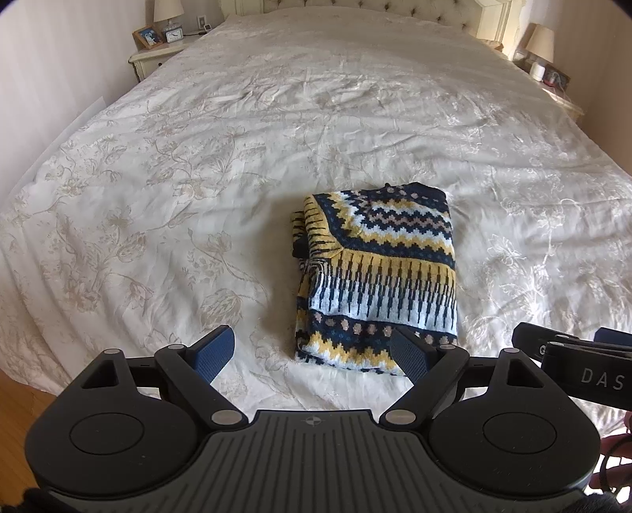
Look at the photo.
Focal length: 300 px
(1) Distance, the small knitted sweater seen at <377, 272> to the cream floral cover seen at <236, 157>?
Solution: 16.0 inches
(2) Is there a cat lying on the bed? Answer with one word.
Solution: No
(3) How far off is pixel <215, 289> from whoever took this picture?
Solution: 16.7 inches
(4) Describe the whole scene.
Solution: A large bed with a pale floral cover fills most of the view, and a folded item in navy, yellow and white lies on it. Bedside tables with lamps and framed pictures stand on both sides of the headboard. A dark gripper with two jaws reaches in from the bottom of the photo.
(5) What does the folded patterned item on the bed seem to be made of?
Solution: It seems to be made of knitted yarn.
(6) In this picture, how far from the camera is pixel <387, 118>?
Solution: 28.2 inches
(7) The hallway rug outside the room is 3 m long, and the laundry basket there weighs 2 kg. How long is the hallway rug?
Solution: The hallway rug is 3 m long.
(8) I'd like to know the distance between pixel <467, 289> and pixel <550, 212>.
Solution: 14.0 inches
